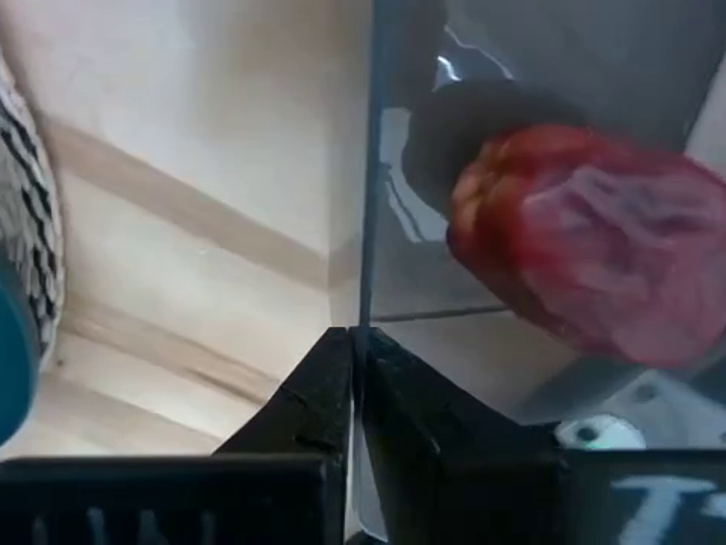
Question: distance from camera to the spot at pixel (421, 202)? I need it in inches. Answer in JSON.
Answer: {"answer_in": 8}

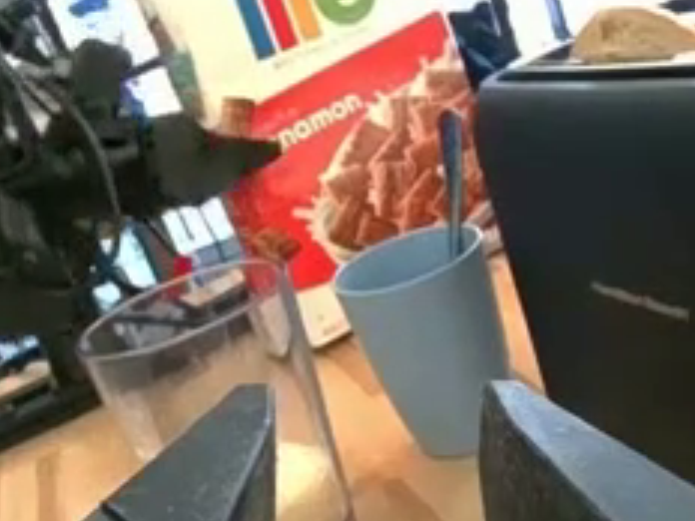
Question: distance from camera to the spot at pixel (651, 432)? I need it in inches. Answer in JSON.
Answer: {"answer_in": 15}

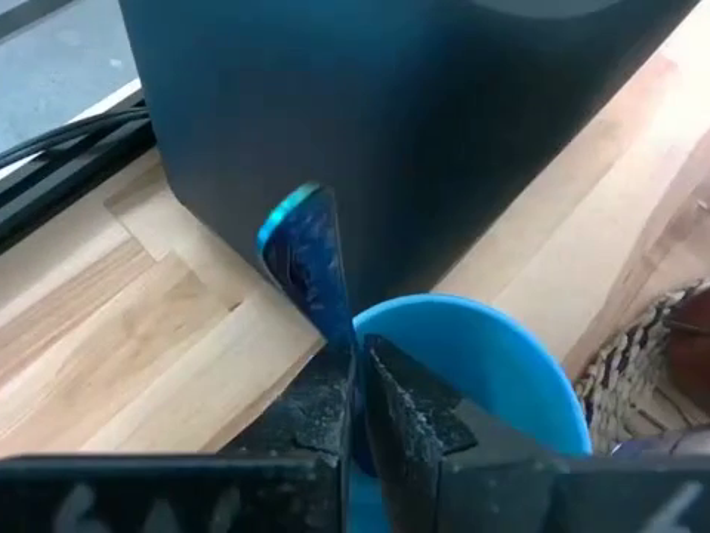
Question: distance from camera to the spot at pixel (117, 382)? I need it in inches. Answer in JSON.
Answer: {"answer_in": 8}

